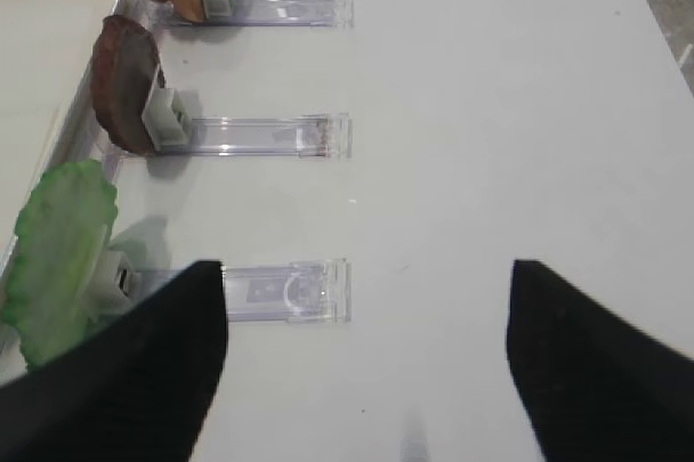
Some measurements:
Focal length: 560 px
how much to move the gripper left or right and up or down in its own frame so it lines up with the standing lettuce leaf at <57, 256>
left: 5.8 inches, down: 2.6 inches
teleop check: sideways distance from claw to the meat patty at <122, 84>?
left: 5.9 inches
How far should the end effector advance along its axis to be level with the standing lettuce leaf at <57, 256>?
5.3 inches
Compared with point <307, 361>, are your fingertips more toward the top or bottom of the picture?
top
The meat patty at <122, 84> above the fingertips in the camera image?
yes
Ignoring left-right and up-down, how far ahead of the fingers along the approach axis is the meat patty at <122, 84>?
9.4 inches
